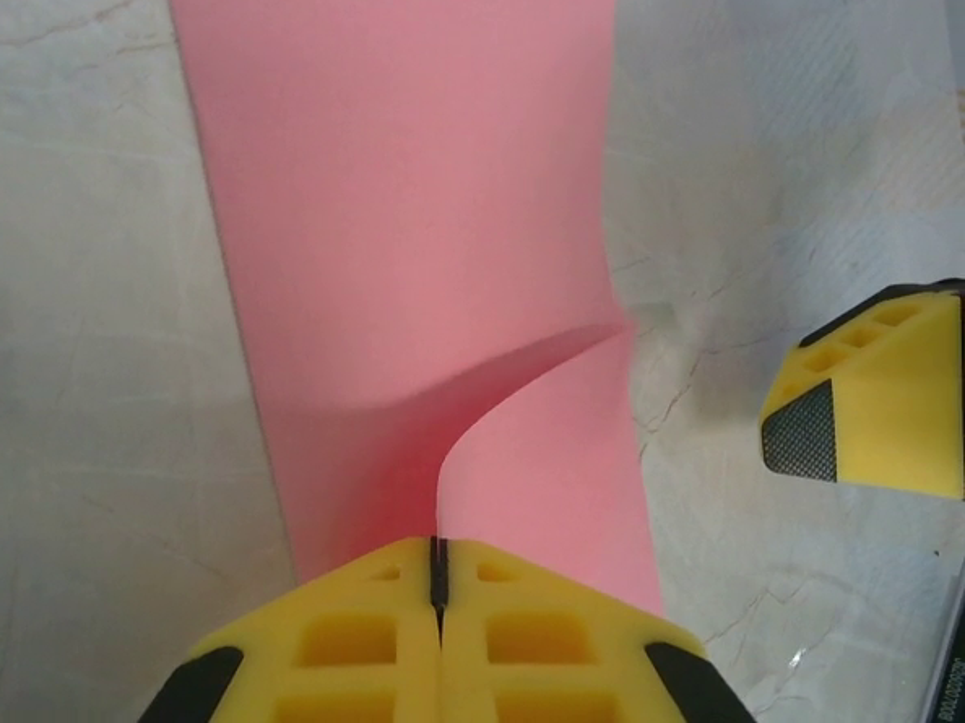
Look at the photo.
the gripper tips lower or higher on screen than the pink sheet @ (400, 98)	lower
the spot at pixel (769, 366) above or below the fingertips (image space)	above
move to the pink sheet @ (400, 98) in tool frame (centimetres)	1 left; 6 up; 5 forward
